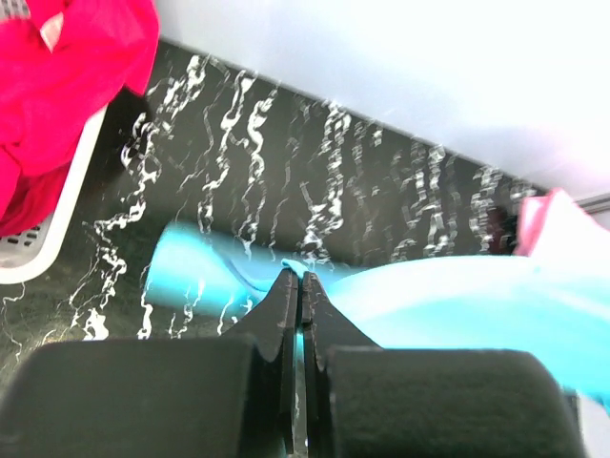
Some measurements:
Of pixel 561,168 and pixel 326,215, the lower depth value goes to pixel 326,215.
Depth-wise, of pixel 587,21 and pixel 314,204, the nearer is pixel 587,21.
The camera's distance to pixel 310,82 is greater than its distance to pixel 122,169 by 110 mm.
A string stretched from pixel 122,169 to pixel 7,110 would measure 130 mm.
